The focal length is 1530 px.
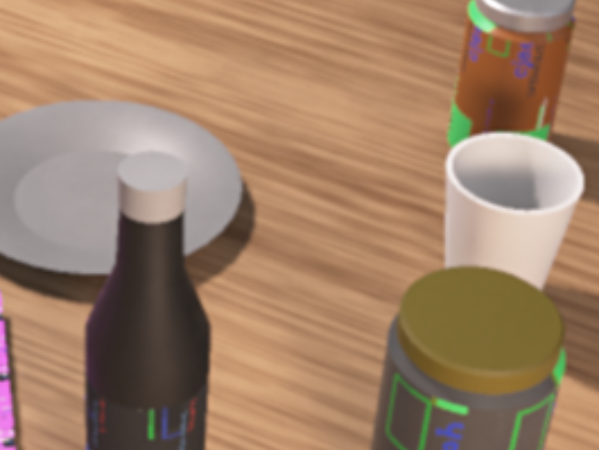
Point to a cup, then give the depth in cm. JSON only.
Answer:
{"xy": [516, 186], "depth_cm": 96.0}

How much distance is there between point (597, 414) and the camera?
89.8cm

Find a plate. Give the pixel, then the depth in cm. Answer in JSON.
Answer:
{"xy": [66, 182], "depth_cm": 102.8}

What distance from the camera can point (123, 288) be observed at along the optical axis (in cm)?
68.6

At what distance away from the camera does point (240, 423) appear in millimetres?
868

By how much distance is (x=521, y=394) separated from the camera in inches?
28.00

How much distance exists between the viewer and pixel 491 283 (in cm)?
74.8

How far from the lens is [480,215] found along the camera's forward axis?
2.931 ft
